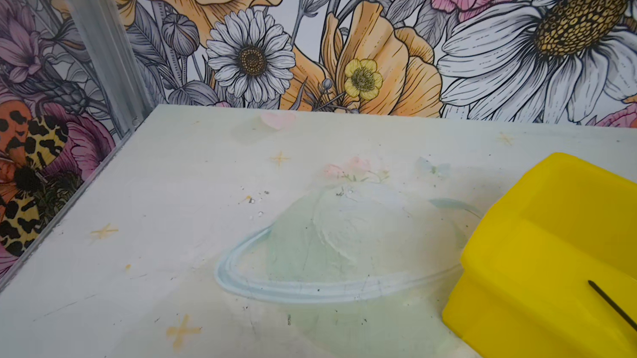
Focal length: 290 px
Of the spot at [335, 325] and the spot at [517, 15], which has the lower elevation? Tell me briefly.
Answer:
The spot at [335, 325] is lower.
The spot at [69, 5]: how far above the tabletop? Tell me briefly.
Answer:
Its height is 122 millimetres.
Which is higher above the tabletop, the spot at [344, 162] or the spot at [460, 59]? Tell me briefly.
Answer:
It's the spot at [460, 59].
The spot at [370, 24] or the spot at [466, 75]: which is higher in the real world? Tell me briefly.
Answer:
It's the spot at [370, 24].
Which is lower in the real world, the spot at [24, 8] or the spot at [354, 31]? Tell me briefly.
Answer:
It's the spot at [354, 31].
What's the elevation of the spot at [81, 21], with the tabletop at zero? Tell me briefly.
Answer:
Its height is 105 millimetres.
